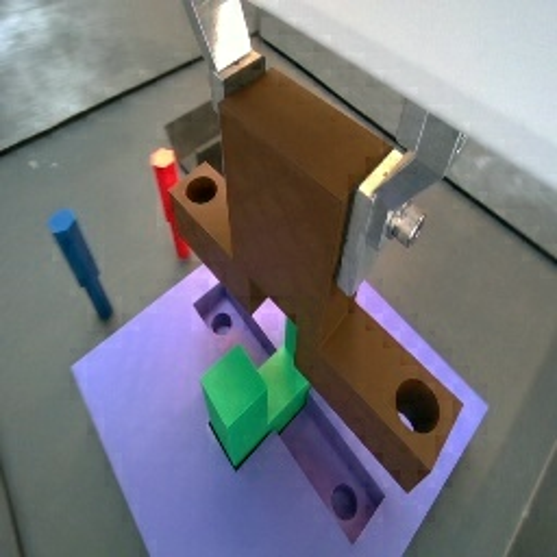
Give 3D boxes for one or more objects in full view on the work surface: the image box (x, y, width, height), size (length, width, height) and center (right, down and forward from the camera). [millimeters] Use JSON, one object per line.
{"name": "blue peg", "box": [48, 209, 65, 111], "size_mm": [20, 17, 100], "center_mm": [-177, -3, 311]}

